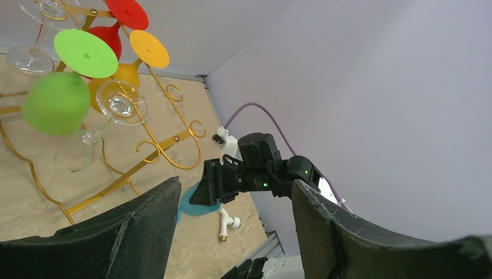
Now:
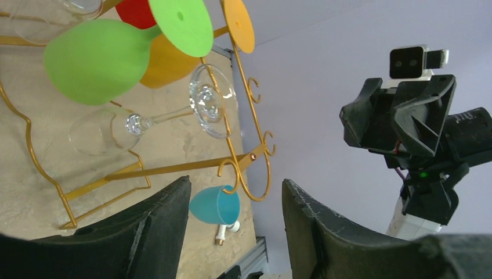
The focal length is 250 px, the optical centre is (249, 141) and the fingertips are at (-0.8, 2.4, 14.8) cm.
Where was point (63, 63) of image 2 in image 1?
[32, 109]
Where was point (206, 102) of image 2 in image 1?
[117, 106]
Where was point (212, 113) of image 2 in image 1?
[124, 112]
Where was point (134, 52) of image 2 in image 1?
[69, 87]
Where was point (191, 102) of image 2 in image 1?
[102, 109]
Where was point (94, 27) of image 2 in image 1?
[42, 79]
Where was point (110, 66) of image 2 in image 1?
[58, 101]
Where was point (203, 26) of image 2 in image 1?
[107, 57]
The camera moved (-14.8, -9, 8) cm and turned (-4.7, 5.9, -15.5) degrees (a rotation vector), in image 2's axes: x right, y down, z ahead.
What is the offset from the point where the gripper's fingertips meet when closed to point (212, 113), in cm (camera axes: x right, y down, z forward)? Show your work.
Match in image 1: (124, 112)
Lens distortion: small
With the camera's turn undone = (124, 112) rotated by (4.7, -5.9, 15.5) degrees = (104, 50)
Parallax in x = 104 - 212 = -108 px
Pixels from centre = 104 - 249 = -145 px
Depth = (focal length * move right - pixels from centre * move ahead) / parallax = (250 * (-14.8) - (-145) * 8) / (-108) = (-3700 - (-1160)) / (-108) = -2540 / (-108) = 23.5 cm
Right of the camera = (x - centre x) * depth / focal length = (212 - 249) * 23.5 / 250 = -3.5 cm
Down from the camera = (y - centre y) * depth / focal length = (113 - 141) * 23.5 / 250 = -2.6 cm
From the fingertips = (right, down, depth) - fingertips = (-3.5, -2.6, 23.5) - (-0.8, 2.4, 14.8) = (-2.7, -5.0, 8.7) cm
Would closing now pinch that exact spot? no
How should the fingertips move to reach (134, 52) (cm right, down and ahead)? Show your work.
Match in image 1: (69, 87)
Lens distortion: small
With the camera's turn undone = (69, 87) rotated by (4.7, -5.9, 15.5) degrees = (48, 4)
Parallax in x = 48 - 134 = -86 px
Pixels from centre = 48 - 249 = -201 px
Depth = (focal length * move right - pixels from centre * move ahead) / parallax = (250 * (-14.8) - (-201) * 8) / (-86) = (-3700 - (-1608)) / (-86) = -2092 / (-86) = 24.3 cm
Right of the camera: about -11.4 cm
Down from the camera: about -8.8 cm
From the fingertips = (right, down, depth) - fingertips = (-11.4, -8.8, 24.3) - (-0.8, 2.4, 14.8) = (-10.6, -11.2, 9.5) cm
Would closing now pinch that exact spot? no
